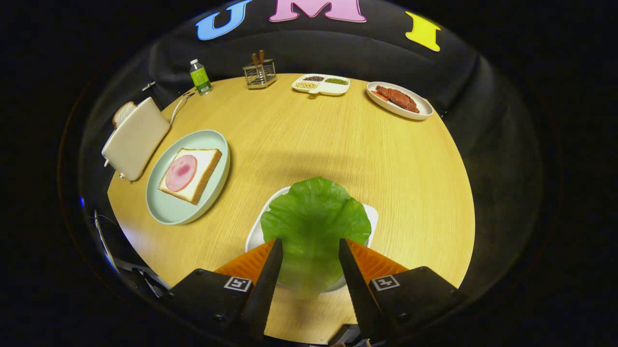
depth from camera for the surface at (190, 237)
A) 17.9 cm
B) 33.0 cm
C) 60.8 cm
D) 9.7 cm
A) 17.9 cm
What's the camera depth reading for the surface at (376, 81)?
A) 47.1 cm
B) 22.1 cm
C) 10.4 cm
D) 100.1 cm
A) 47.1 cm
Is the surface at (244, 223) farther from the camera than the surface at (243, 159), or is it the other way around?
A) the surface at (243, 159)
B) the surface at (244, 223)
A) the surface at (243, 159)
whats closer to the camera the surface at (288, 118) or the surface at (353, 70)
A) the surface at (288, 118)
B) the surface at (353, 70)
A) the surface at (288, 118)
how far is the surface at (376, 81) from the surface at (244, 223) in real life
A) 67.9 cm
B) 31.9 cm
A) 67.9 cm
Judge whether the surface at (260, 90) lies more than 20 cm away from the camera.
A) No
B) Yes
B) Yes
